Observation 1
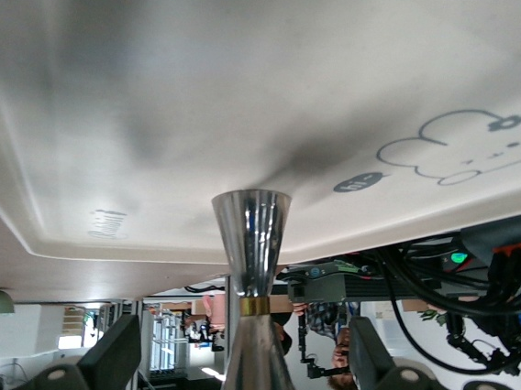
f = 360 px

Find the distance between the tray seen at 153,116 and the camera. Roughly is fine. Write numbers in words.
One hundred two millimetres.
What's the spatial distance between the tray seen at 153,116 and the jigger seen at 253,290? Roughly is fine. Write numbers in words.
Ninety-eight millimetres.
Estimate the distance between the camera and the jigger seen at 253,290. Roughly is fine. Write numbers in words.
One hundred sixty-seven millimetres.
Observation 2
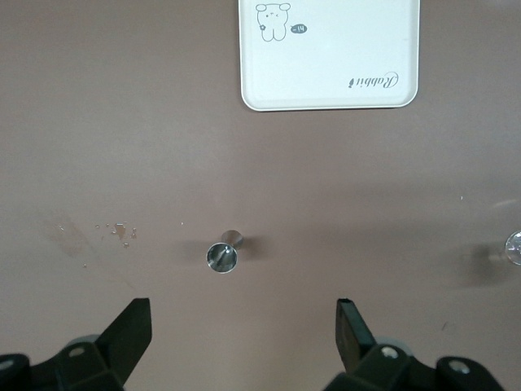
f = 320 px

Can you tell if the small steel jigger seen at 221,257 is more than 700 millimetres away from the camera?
No.
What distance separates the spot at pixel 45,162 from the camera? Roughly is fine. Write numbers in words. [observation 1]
One hundred thirty millimetres.
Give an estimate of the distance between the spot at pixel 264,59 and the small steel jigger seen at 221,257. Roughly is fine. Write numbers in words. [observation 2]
Three hundred forty-nine millimetres.
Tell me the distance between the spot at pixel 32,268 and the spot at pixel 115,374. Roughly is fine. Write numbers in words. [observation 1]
Three hundred eighty-seven millimetres.
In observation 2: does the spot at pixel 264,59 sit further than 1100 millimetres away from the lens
No.
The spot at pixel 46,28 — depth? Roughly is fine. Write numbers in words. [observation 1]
Seventy millimetres.
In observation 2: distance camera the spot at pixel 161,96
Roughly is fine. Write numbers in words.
Five hundred sixty-seven millimetres.
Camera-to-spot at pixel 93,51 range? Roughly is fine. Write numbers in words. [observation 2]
Five hundred sixty-one millimetres.
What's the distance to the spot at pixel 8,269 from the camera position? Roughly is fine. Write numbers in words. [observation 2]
Six hundred eleven millimetres.
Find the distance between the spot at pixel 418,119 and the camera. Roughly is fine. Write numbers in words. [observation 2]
Five hundred fifty-nine millimetres.
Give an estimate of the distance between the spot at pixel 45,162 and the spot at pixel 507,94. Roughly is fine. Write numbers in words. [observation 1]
One hundred fifty millimetres.
